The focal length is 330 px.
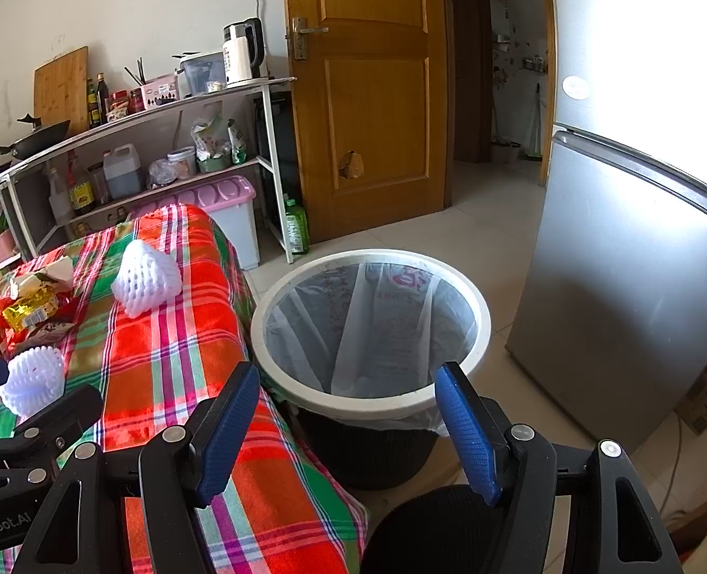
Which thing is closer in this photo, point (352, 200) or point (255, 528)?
point (255, 528)

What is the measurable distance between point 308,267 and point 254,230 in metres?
0.884

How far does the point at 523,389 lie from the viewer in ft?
2.443

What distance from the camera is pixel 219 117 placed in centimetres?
110.6

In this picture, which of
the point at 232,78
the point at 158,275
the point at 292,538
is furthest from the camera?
the point at 232,78

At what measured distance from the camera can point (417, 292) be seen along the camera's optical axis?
418mm

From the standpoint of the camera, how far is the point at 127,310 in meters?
0.246

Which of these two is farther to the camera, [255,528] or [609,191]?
[609,191]

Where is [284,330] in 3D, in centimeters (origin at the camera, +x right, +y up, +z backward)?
(-7.9, -5.1, -37.1)

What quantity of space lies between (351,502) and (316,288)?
0.866 feet

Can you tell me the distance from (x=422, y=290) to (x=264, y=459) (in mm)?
300

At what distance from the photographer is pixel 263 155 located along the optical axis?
1285mm

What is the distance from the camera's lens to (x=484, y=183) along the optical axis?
6.986 ft

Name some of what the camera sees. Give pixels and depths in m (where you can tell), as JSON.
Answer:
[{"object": "silver fridge", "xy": [656, 227]}, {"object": "pink-lidded box", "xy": [236, 216], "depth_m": 1.123}, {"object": "lined trash bin", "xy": [371, 322], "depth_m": 0.449}, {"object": "black round seat", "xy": [432, 556]}]

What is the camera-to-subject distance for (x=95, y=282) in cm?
31.8

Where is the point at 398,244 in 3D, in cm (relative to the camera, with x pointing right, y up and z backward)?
(19.6, 18.1, -139.6)

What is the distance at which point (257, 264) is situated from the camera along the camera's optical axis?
4.219 ft

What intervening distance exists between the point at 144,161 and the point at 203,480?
1546mm
